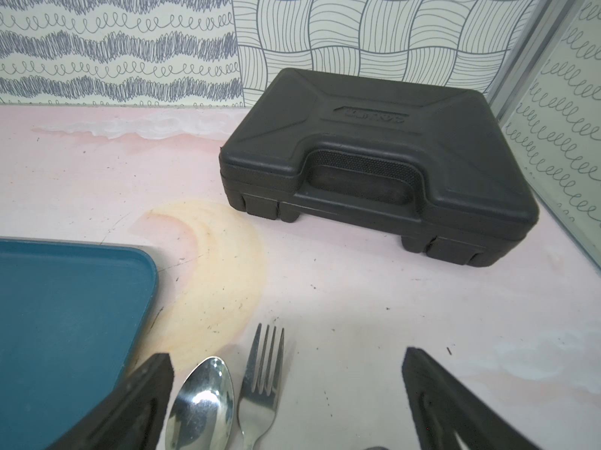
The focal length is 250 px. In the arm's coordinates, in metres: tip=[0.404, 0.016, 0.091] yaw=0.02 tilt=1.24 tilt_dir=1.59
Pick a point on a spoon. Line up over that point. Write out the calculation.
Spoon: pixel (200, 401)
Going straight down, the gripper lands at: (285, 407)
Offset right in the image ≈ -0.045 m
Offset up in the image ≈ 0.000 m
Image right, in the arm's axes = (cos(yaw), sin(yaw)) = (cos(0.02), sin(0.02)) = (1.000, 0.020)
Image up, in the arm's axes = (-sin(yaw), cos(yaw)) = (-0.020, 1.000)
Move = offset right × image right + offset up × image up = -0.045 × (1.000, 0.020) + 0.000 × (-0.020, 1.000) = (-0.045, -0.001) m
Target = tip + move = (0.404, 0.016) + (-0.045, -0.001) = (0.359, 0.015) m
Length of the move = √((-0.045)² + (-0.001)²) = 0.045 m
Lined up before the move (within 0.02 m)? 0.045 ≥ 0.02, so no
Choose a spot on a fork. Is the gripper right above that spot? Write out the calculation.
Fork: pixel (262, 374)
Going straight down, the gripper lands at: (285, 407)
Offset right in the image ≈ -0.014 m
Offset up in the image ≈ 0.015 m
Image right, in the arm's axes = (cos(yaw), sin(yaw)) = (cos(0.02), sin(0.02)) = (1.000, 0.020)
Image up, in the arm's axes = (-sin(yaw), cos(yaw)) = (-0.020, 1.000)
Move = offset right × image right + offset up × image up = -0.014 × (1.000, 0.020) + 0.015 × (-0.020, 1.000) = (-0.014, 0.015) m
Target = tip + move = (0.404, 0.016) + (-0.014, 0.015) = (0.390, 0.031) m
Length of the move = √((-0.014)² + 0.015²) = 0.021 m
Lined up (within 0.02 m)? 0.021 ≥ 0.02, so no
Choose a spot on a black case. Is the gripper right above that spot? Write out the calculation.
Black case: pixel (377, 156)
Going straight down, the gripper lands at: (285, 407)
Offset right in the image ≈ 0.076 m
Offset up in the image ≈ 0.152 m
Image right, in the arm's axes = (cos(yaw), sin(yaw)) = (cos(0.02), sin(0.02)) = (1.000, 0.020)
Image up, in the arm's axes = (-sin(yaw), cos(yaw)) = (-0.020, 1.000)
Move = offset right × image right + offset up × image up = 0.076 × (1.000, 0.020) + 0.152 × (-0.020, 1.000) = (0.073, 0.154) m
Target = tip + move = (0.404, 0.016) + (0.073, 0.154) = (0.477, 0.170) m
Length of the move = √(0.073² + 0.154²) = 0.170 m
Lined up (within 0.02 m)? 0.170 ≥ 0.02, so no
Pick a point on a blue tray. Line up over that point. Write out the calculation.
Blue tray: pixel (44, 312)
Going straight down, the gripper lands at: (285, 407)
Offset right in the image ≈ -0.173 m
Offset up in the image ≈ 0.051 m
Image right, in the arm's axes = (cos(yaw), sin(yaw)) = (cos(0.02), sin(0.02)) = (1.000, 0.020)
Image up, in the arm's axes = (-sin(yaw), cos(yaw)) = (-0.020, 1.000)
Move = offset right × image right + offset up × image up = -0.173 × (1.000, 0.020) + 0.051 × (-0.020, 1.000) = (-0.174, 0.048) m
Target = tip + move = (0.404, 0.016) + (-0.174, 0.048) = (0.230, 0.064) m
Length of the move = √((-0.174)² + 0.048²) = 0.180 m
Lined up before the move (within 0.02 m)? 0.180 ≥ 0.02, so no
